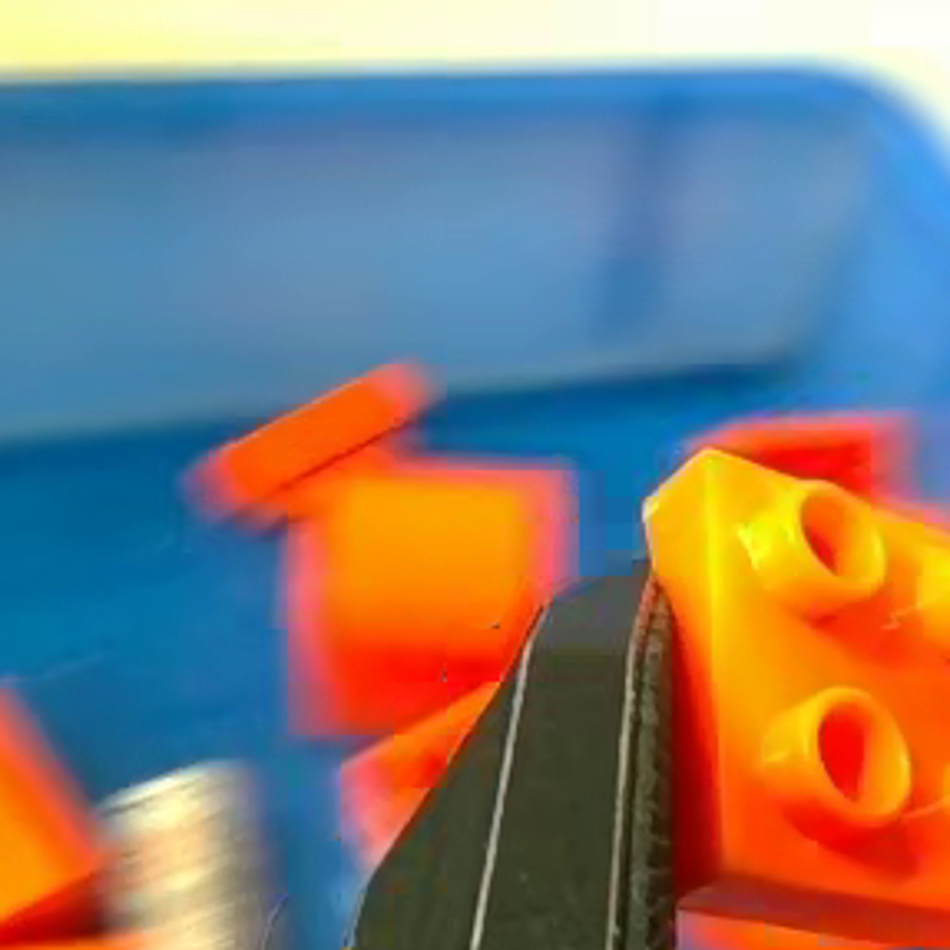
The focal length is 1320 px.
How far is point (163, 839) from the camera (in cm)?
17.1
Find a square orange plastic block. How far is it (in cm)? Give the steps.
Position in the image: (862, 769)
Edge pixels: (836, 487), (875, 939)
Size in the image = sqrt((875 - 836)^2 + (939 - 487)^2) = 454 px
Real size: about 3.1 cm
Depth = focal length * real size / size in the image = 1320 * 3.1 / 454 = 9.0 cm
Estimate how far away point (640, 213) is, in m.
0.225
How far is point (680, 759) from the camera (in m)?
0.085
